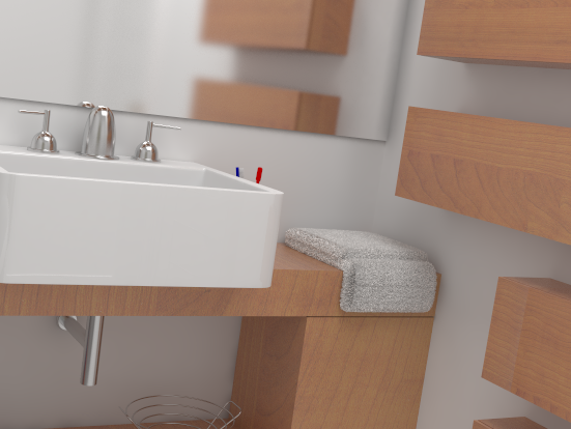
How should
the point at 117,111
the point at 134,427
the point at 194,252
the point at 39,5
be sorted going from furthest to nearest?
the point at 134,427 → the point at 117,111 → the point at 39,5 → the point at 194,252

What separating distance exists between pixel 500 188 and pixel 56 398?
1.29 m

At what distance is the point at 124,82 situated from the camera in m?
2.39

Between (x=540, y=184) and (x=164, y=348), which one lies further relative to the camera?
(x=164, y=348)

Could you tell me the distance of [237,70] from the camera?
2.54 m

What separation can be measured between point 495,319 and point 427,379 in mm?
516

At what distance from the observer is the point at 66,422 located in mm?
2501

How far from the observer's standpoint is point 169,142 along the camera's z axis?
249 centimetres

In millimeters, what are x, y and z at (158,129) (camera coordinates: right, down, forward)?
(-344, -231, 2472)

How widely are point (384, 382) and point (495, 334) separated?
495 mm

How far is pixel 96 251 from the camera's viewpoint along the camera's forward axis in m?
1.87

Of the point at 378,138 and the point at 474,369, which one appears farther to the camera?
the point at 378,138

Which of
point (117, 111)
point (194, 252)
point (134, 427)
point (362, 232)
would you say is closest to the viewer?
point (194, 252)

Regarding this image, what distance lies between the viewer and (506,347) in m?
2.11

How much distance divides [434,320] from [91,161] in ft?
3.44

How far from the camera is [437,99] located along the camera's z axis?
2632mm

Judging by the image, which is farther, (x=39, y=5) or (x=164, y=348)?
(x=164, y=348)

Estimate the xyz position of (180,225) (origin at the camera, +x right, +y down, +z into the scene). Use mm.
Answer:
(-223, 23, 1955)

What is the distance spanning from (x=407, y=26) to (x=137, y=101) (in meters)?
0.88

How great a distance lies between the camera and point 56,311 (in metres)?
2.05

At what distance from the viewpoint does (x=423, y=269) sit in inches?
98.6

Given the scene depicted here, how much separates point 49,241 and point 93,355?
0.50m

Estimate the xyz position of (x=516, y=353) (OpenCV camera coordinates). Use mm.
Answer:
(520, 314, 2083)
